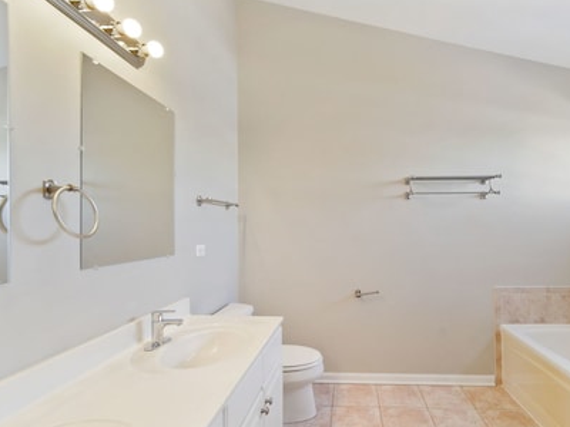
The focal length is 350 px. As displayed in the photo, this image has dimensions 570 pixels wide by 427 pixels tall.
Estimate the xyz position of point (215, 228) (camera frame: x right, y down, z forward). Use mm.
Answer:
(-431, 100, 2411)

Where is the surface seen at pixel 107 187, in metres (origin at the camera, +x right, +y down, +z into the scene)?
(-0.65, -0.10, 1.44)

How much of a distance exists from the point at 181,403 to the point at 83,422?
8.5 inches

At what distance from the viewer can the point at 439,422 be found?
210cm

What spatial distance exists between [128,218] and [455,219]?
2.22 metres

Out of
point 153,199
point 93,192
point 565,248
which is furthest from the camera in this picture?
point 565,248

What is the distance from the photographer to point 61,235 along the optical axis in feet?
3.96

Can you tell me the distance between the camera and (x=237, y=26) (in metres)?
2.85

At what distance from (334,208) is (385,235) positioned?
0.46 m

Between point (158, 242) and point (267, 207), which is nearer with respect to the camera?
point (158, 242)

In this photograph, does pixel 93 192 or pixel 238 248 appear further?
pixel 238 248

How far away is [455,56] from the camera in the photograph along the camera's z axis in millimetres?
2587

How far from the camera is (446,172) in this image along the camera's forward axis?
8.48ft

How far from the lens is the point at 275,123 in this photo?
281 centimetres

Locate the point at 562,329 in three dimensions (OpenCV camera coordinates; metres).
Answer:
(2.12, 0.89, 2.36)

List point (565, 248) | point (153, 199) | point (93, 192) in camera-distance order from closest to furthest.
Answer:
point (93, 192)
point (153, 199)
point (565, 248)

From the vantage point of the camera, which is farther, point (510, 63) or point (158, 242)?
point (510, 63)

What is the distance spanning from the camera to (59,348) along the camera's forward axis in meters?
1.17

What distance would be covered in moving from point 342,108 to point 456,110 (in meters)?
0.89

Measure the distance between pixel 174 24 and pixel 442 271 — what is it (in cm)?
239

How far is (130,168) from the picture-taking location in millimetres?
1576

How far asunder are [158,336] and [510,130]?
2730 mm

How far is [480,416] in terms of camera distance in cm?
213
